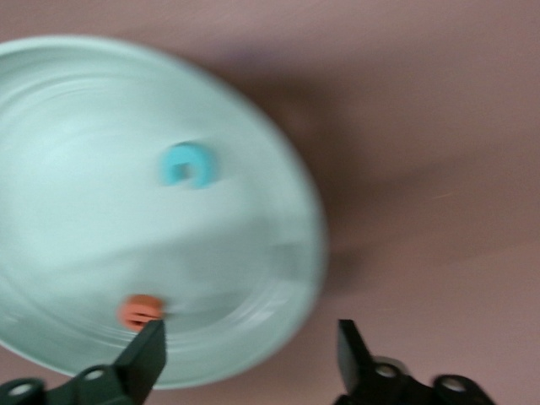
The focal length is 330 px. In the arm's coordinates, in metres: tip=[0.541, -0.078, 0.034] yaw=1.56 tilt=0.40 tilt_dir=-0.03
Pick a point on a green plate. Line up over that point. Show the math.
Green plate: at (148, 183)
Where the gripper would land: (254, 292)
Error right in the picture: about -0.052 m
Error up in the picture: about 0.065 m
Picture right, in the arm's axes = (cos(yaw), sin(yaw)) = (cos(1.56), sin(1.56)) = (0.011, 1.000)
Picture up, in the arm's axes = (-sin(yaw), cos(yaw)) = (-1.000, 0.011)
Move = error right * picture right + error up * picture up = -0.052 * (0.011, 1.000) + 0.065 * (-1.000, 0.011) = (-0.066, -0.051) m
Target = tip + move = (0.541, -0.078) + (-0.066, -0.051) = (0.475, -0.129) m
Distance to move = sqrt((-0.066)^2 + (-0.051)^2) = 0.083 m
Lined up to begin with (within 0.02 m)? 0.083 >= 0.02, so no
